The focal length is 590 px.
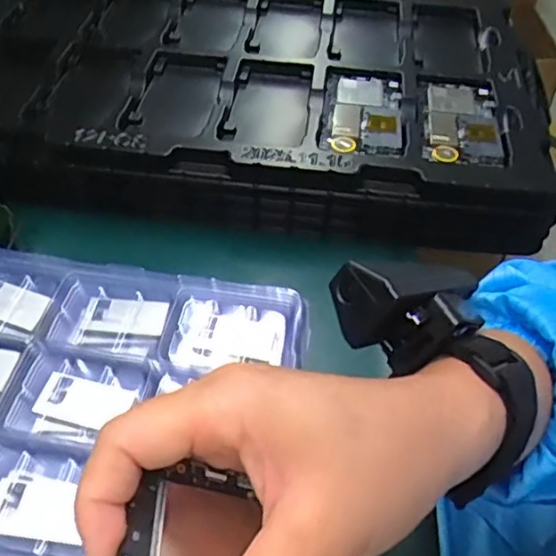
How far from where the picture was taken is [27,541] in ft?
0.821

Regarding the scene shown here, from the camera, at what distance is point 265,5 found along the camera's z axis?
2.134 feet

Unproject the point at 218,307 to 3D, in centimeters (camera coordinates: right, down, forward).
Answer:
(-3.2, 1.6, 32.5)

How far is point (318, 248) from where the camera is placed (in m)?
0.526

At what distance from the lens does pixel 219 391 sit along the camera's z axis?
0.182 m

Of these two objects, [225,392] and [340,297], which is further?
[340,297]

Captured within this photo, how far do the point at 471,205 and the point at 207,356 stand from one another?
0.257 metres

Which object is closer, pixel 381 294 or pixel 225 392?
pixel 225 392

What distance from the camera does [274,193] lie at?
1.556ft

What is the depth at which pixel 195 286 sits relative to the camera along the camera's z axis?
32.3 cm

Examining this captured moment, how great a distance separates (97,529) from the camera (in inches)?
6.94

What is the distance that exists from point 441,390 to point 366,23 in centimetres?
55.5

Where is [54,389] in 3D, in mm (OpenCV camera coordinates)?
(-108, 54, 292)

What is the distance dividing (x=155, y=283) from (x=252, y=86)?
0.318 m

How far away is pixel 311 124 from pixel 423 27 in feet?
0.847

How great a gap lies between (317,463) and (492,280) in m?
0.162

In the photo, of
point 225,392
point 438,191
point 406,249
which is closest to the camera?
point 225,392

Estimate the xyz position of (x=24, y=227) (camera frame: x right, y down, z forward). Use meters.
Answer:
(-0.218, -0.044, 0.508)

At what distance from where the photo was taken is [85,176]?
48.4 centimetres

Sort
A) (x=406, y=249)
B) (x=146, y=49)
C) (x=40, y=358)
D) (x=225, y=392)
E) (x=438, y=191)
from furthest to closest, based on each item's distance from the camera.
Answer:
(x=146, y=49) > (x=406, y=249) > (x=438, y=191) > (x=40, y=358) > (x=225, y=392)

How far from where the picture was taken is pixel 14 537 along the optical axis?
9.88 inches

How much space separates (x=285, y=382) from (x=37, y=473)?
145 mm

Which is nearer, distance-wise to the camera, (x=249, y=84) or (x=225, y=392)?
(x=225, y=392)
